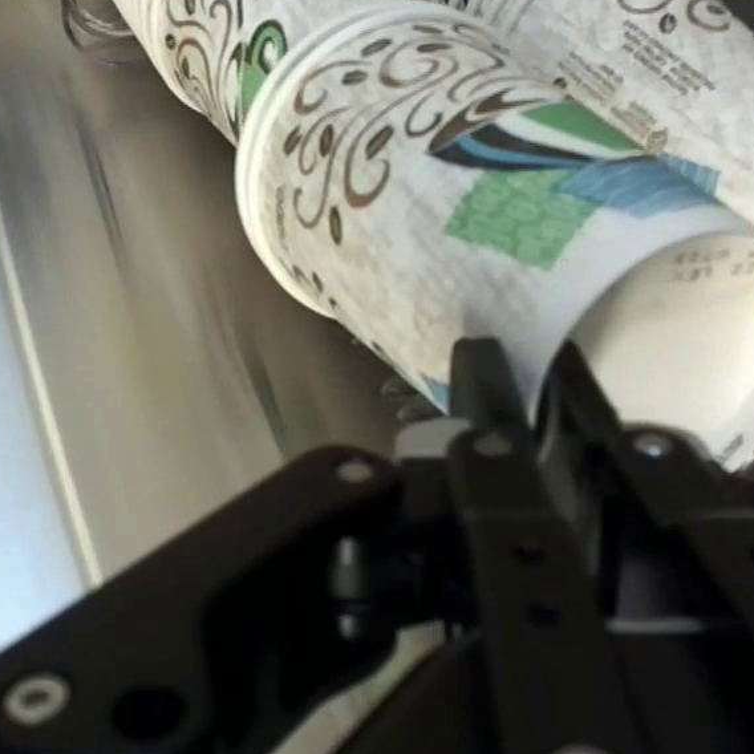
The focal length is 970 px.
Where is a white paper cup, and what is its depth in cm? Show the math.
Position in the image: (461, 215)
Endpoints: (420, 389), (612, 130)
Size in pixels = sqrt((612 - 420)^2 + (389 - 130)^2) = 322 px
Actual size: about 6.2 cm
Depth = focal length * actual size / size in pixels = 970 * 6.2 / 322 = 18.7 cm
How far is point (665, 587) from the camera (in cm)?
10.5
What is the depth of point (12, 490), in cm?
29.8
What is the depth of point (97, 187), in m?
0.391
